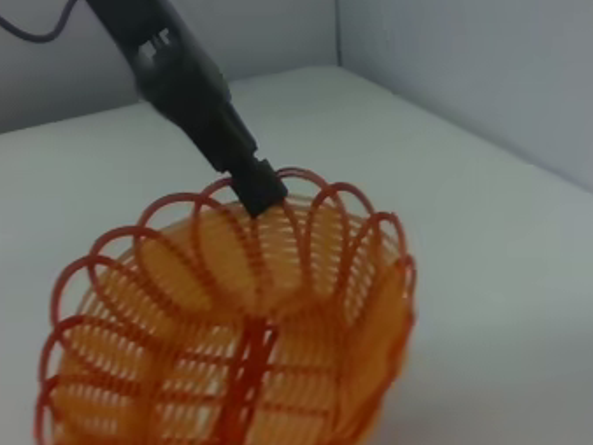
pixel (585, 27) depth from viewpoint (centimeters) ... 63.3
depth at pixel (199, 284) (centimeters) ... 43.0
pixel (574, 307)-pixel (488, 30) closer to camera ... pixel (574, 307)
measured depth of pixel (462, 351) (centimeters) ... 51.3
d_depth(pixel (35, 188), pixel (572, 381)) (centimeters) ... 26.4
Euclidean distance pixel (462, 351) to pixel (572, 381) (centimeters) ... 5.5
